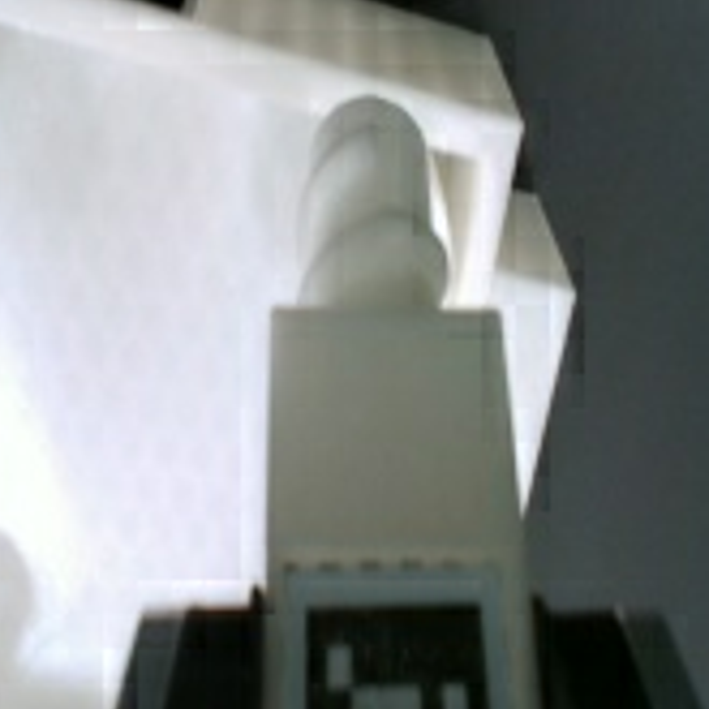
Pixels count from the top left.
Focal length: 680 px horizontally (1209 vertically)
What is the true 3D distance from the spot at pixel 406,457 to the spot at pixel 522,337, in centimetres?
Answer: 8.6cm
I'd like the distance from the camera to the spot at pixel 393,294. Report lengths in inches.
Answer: 3.3in
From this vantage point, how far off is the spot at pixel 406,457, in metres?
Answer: 0.076m
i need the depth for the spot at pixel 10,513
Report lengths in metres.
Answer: 0.203m
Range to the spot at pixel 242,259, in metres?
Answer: 0.182m
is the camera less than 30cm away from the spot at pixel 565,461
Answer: yes
